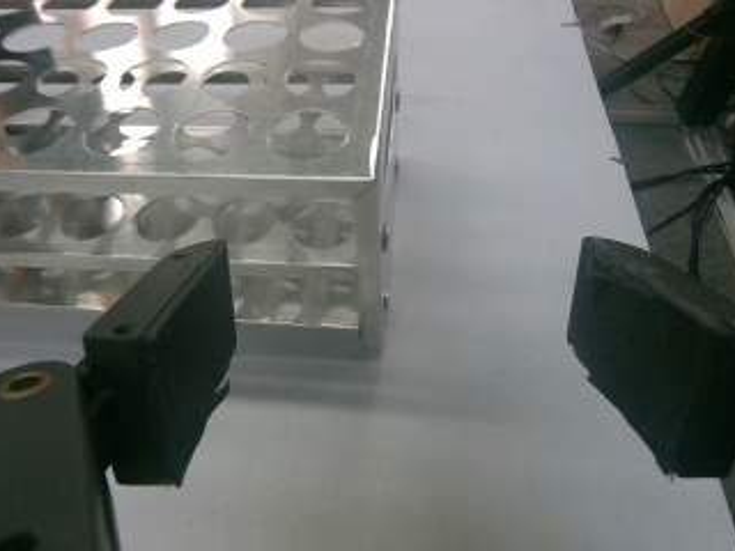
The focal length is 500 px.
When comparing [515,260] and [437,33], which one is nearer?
[515,260]

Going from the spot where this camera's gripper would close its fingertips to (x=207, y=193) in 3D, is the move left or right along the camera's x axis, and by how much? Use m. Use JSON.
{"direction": "left", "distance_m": 0.045}

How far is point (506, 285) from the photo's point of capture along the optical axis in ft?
0.598

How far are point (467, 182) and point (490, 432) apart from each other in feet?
0.362

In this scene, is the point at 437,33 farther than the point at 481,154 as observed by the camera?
Yes

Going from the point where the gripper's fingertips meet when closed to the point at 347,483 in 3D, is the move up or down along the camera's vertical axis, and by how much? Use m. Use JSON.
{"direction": "down", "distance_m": 0.052}

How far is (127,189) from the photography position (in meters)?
0.115

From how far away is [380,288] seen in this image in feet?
0.452

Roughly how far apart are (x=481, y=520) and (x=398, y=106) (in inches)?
7.46

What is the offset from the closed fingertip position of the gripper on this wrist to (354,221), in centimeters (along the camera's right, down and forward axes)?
(-1.2, -1.9, 0.6)

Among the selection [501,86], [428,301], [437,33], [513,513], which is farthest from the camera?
[437,33]

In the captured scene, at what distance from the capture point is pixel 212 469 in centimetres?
14.4

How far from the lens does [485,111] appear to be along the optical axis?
24.4 cm

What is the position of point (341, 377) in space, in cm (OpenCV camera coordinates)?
(-0.8, 3.3, 16.1)

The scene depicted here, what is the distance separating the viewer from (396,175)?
0.214 metres

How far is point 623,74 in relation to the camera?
140.1 cm

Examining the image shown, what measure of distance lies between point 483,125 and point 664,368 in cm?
18.4

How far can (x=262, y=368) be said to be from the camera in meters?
0.164

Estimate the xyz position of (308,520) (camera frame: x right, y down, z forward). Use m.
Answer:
(-0.016, 0.067, 0.135)

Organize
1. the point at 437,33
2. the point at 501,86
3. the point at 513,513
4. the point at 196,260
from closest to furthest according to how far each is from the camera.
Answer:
the point at 196,260 → the point at 513,513 → the point at 501,86 → the point at 437,33

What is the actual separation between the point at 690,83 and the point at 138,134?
1.695 metres

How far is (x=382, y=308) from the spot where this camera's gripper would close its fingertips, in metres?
0.035

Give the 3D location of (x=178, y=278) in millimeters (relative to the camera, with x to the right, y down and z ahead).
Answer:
(-32, 1, 84)

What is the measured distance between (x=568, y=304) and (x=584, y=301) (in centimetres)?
8.9

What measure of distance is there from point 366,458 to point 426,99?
179 mm

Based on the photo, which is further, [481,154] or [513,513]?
[481,154]

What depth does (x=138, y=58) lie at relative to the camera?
14.2 centimetres
